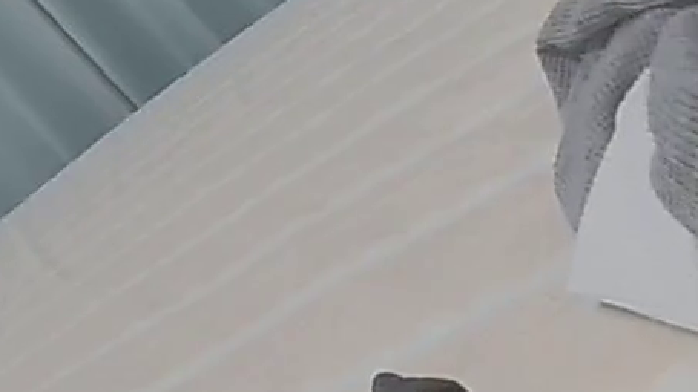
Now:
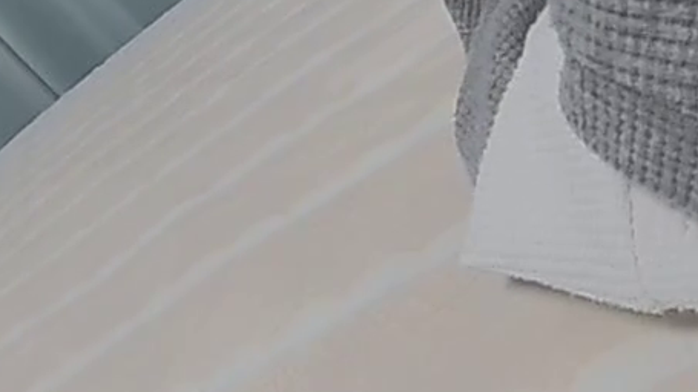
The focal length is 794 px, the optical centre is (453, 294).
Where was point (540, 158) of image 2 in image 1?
[631, 218]
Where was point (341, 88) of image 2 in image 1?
[441, 125]
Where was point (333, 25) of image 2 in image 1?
[427, 62]
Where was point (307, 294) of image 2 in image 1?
[428, 308]
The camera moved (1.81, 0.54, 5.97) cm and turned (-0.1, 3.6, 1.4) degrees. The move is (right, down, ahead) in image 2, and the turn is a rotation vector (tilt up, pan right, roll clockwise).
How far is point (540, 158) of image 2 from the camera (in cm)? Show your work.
In image 1: (631, 218)
Lens distortion: small
With the camera's turn undone = (631, 218) rotated by (0.1, -3.6, -1.4) degrees = (577, 214)
Parallax in y = 214 - 158 = 56 px
Pixels from centre = 214 - 294 = -80 px
Depth = (focal length * move down - pixels from centre * move ahead) / parallax = (794 * 0.54 - (-80) * 5.97) / 56 = (428.76 - (-477.6)) / 56 = 906.36 / 56 = 16.2 cm
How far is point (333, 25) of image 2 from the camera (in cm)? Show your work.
In image 1: (427, 62)
Lens distortion: too large to triangulate
Depth ≈ 45.7 cm
